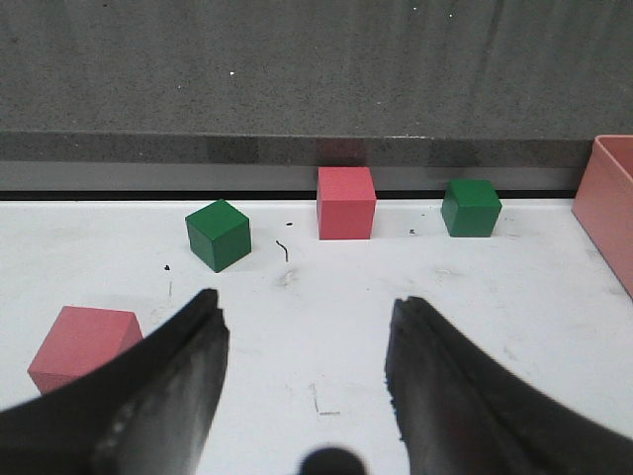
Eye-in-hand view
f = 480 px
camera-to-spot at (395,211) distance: 59.5 centimetres
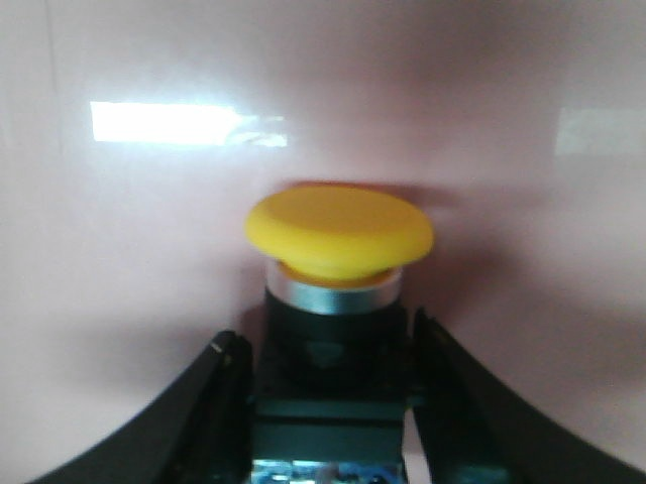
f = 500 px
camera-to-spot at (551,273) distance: 12.8 centimetres
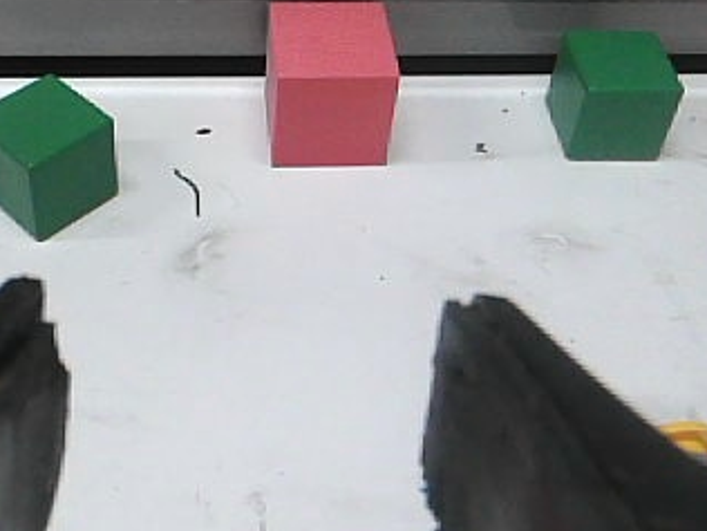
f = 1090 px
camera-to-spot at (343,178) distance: 55.0 centimetres
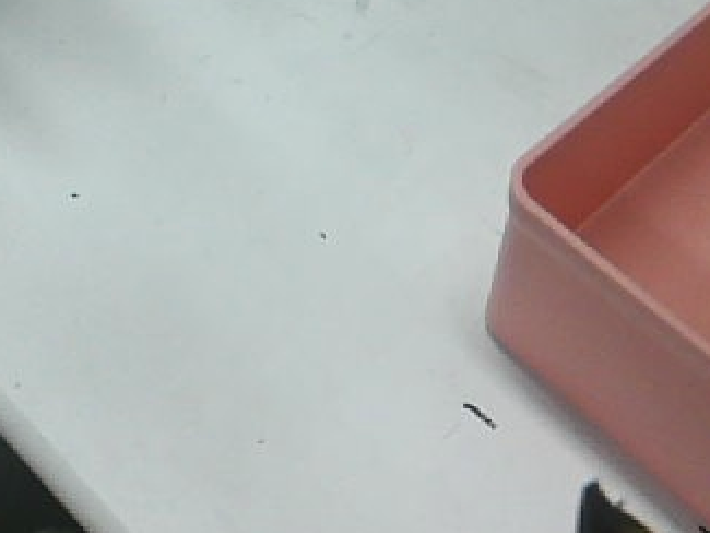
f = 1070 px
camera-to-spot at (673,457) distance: 39.4 centimetres
